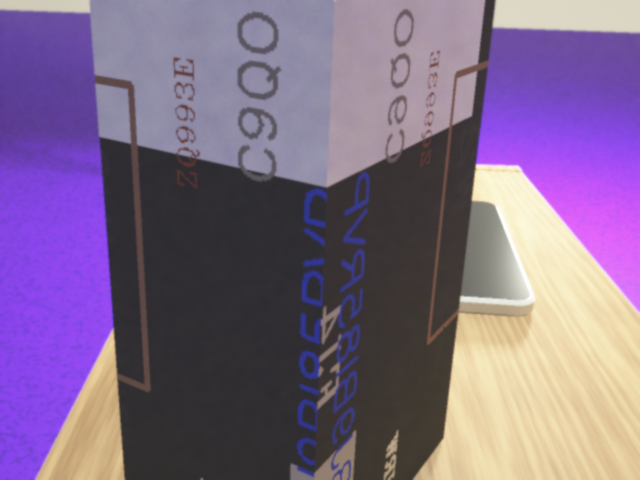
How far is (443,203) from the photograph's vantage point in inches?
8.13

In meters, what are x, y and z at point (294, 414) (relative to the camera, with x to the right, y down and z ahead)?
(-0.006, 0.039, 0.170)

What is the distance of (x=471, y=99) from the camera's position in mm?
207

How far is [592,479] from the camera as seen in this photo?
0.244 metres

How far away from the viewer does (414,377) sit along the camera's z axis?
0.717ft

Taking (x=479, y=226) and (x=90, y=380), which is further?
(x=479, y=226)

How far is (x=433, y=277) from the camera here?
0.699ft

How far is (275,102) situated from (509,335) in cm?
21.5

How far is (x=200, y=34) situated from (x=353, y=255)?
5.5 cm

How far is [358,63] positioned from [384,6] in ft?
0.046

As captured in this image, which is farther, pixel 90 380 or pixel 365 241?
pixel 90 380

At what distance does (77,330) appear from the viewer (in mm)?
1083

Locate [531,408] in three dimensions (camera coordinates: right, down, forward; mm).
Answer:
(77, 62, 280)

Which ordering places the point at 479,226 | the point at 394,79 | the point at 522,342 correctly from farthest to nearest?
the point at 479,226 > the point at 522,342 > the point at 394,79

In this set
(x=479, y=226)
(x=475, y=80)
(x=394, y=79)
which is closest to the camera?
(x=394, y=79)

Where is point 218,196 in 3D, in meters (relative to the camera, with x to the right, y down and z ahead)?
(-0.022, -0.009, 0.162)

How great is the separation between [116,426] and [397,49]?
0.168 m

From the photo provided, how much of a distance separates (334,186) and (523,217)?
34.3cm

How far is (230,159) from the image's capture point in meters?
0.157

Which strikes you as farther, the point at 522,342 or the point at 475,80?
the point at 522,342

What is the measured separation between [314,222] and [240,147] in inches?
0.86

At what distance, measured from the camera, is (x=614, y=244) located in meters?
1.468

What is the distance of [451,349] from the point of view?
9.60 inches
